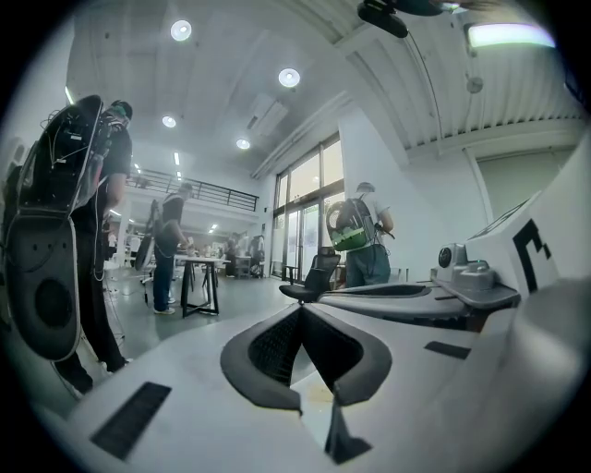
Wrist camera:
- How far is point (422, 239) from where the picture was taken (m)? Round it.
- 1.6m.
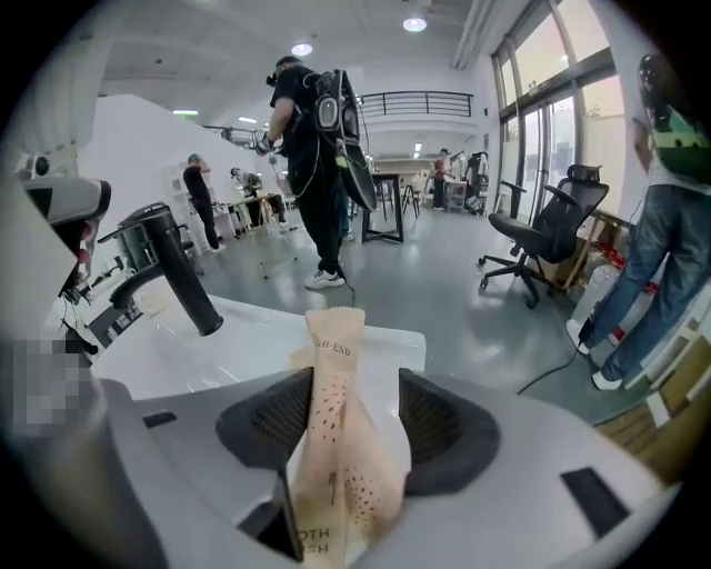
- How far is point (471, 279) from where the picture was taken (m)? Round it.
- 1.1m.
